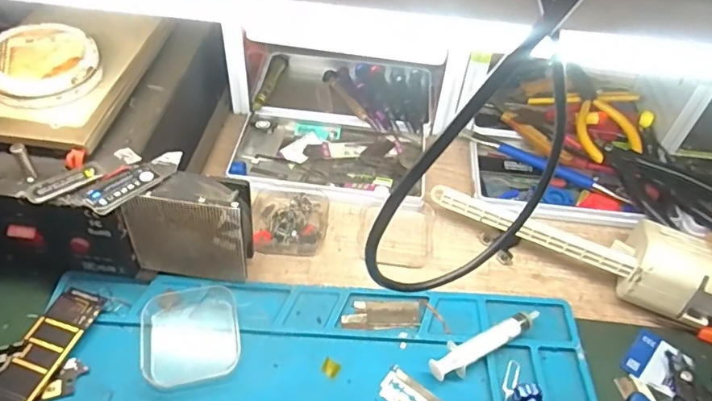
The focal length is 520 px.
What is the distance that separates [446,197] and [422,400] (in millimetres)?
165

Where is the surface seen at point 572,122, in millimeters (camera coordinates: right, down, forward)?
(213, -77, 514)

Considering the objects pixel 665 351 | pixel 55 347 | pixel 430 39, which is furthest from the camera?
pixel 430 39

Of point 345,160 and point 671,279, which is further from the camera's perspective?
point 345,160

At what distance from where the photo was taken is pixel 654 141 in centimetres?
51.4

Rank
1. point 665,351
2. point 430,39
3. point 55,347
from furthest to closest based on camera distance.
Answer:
1. point 430,39
2. point 665,351
3. point 55,347

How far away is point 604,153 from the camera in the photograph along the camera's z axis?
1.579ft

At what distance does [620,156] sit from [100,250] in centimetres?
44.6

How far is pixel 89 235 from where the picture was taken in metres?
0.342

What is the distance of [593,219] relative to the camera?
44.3cm

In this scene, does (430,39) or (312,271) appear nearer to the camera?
(312,271)

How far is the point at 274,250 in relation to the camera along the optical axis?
415 mm

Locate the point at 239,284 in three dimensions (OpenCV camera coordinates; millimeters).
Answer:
(-87, 62, 382)

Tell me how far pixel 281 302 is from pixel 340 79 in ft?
0.931

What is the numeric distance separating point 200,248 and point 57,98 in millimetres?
140

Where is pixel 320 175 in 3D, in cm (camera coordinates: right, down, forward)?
(-3.3, -2.3, 47.7)

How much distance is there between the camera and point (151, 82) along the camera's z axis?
1.356ft

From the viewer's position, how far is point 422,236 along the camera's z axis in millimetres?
438

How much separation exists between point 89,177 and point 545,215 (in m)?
0.363

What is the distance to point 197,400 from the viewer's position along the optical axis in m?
0.329

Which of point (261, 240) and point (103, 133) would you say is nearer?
point (103, 133)

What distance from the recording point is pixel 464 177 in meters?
0.486

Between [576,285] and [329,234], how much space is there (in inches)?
8.00
